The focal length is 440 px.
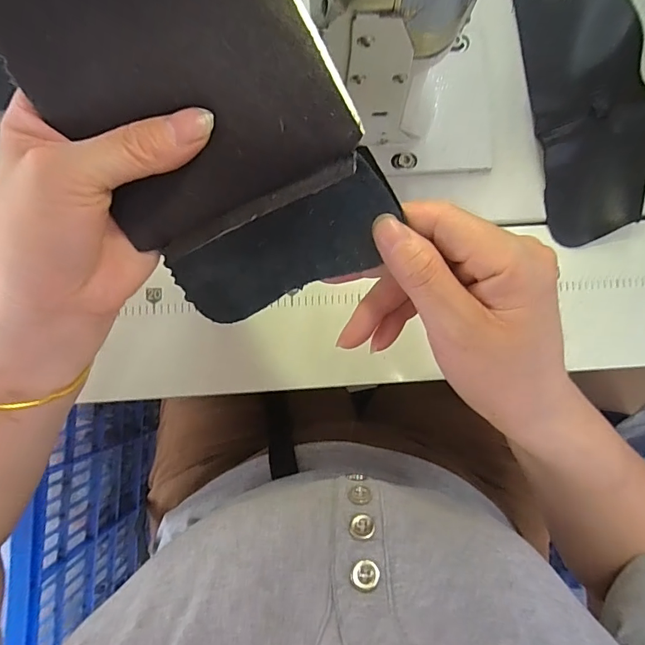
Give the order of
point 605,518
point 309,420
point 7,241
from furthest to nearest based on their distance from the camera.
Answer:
1. point 309,420
2. point 605,518
3. point 7,241

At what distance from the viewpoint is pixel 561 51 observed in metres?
0.300

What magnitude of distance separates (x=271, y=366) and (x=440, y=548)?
17.9 cm

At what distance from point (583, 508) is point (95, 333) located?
0.272 metres

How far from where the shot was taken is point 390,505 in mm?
228

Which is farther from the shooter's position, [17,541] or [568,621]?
[17,541]

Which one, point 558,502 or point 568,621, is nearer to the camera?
point 568,621

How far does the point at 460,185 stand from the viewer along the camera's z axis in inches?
12.76

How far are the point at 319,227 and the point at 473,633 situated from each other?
7.03 inches

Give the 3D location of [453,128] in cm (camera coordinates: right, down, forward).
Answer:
(9.7, -14.4, 31.2)

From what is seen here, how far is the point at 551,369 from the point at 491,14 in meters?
0.283

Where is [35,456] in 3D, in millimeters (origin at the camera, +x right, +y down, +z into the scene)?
(-161, 75, 269)

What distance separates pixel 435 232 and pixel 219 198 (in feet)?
0.315

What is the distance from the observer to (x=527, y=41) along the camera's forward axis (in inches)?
12.19

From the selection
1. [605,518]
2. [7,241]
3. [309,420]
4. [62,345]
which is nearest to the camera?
[7,241]

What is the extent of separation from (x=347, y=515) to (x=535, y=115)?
30.5 centimetres

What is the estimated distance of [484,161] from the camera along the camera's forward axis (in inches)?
12.44

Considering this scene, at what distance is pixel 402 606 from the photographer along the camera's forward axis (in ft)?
0.618

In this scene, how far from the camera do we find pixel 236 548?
206 millimetres

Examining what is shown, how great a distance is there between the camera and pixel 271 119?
6.77 inches

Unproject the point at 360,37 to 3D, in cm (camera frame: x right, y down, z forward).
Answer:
(1.7, -12.2, 18.3)

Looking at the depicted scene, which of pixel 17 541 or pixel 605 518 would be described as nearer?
pixel 605 518

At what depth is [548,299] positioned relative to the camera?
17.0 centimetres
